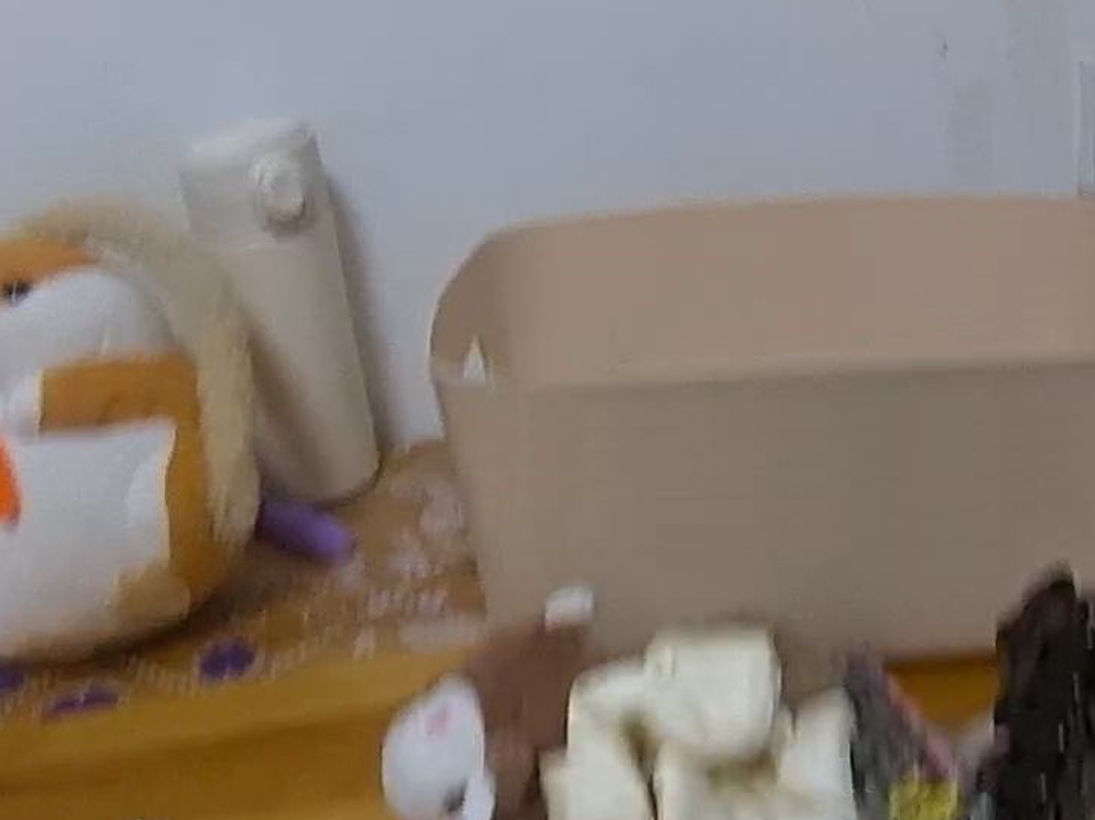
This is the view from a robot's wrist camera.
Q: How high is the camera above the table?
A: 24.4 cm
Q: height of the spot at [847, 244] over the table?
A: 9.9 cm
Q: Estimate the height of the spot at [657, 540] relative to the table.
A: 6.6 cm
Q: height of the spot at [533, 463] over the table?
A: 9.5 cm
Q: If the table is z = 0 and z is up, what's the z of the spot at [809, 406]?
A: 11.0 cm
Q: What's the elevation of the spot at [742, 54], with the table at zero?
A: 18.0 cm
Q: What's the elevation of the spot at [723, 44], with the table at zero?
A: 18.6 cm
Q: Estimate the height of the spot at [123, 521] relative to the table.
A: 7.2 cm
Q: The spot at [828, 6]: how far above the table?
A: 20.3 cm
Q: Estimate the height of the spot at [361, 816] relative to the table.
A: 0.0 cm
